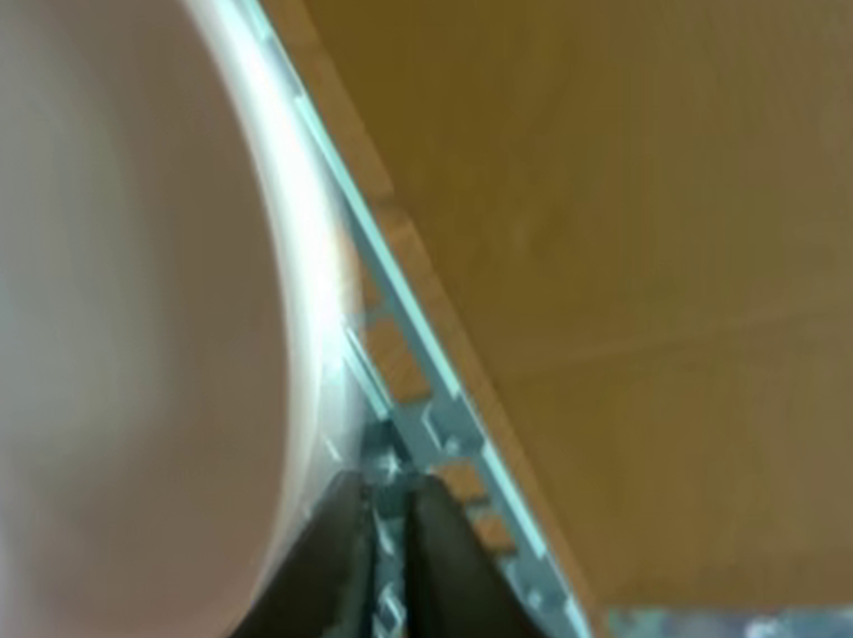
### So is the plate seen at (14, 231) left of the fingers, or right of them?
left

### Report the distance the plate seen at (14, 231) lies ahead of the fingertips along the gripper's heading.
0.102m

